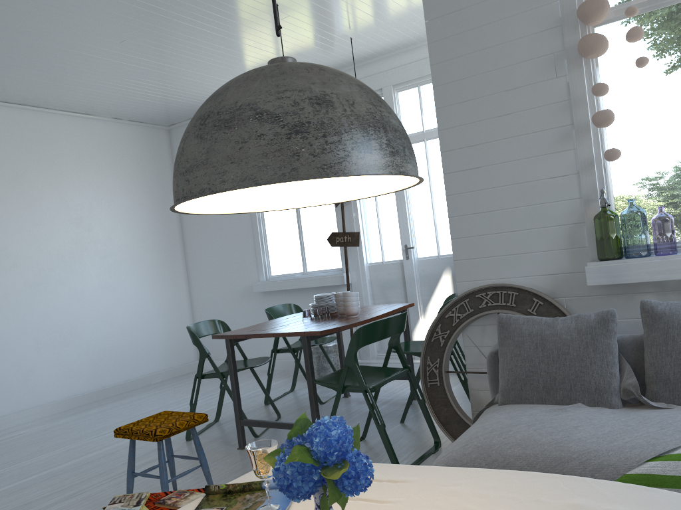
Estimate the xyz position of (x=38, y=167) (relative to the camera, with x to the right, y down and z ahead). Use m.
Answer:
(-3.63, -1.18, 7.09)

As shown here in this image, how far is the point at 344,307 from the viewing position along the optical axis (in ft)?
16.0

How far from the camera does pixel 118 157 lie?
8039 millimetres

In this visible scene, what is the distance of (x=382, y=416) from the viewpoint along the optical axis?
16.9ft

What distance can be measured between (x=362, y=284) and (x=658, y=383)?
14.8ft

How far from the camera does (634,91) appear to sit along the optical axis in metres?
3.39

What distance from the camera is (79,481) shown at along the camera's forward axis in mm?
4395

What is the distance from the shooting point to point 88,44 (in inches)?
216

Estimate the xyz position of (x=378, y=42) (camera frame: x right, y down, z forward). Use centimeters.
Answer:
(41, -241, 636)

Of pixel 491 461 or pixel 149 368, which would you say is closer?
pixel 491 461

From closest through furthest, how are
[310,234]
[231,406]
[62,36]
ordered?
[62,36] < [231,406] < [310,234]

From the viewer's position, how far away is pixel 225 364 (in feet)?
18.1

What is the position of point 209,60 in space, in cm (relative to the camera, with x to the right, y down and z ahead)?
(-139, -219, 628)

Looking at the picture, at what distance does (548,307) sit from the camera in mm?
3593

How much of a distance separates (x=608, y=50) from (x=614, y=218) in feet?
10.4

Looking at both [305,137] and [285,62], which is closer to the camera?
[305,137]

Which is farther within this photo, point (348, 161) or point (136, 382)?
point (136, 382)

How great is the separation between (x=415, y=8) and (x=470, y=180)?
8.25 ft

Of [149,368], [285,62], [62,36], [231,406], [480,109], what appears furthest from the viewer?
[149,368]

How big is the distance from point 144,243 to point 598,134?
6441 mm

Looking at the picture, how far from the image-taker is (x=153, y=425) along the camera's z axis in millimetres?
3558

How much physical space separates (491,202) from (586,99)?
2.71 ft

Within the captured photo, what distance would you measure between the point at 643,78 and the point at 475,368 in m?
2.04
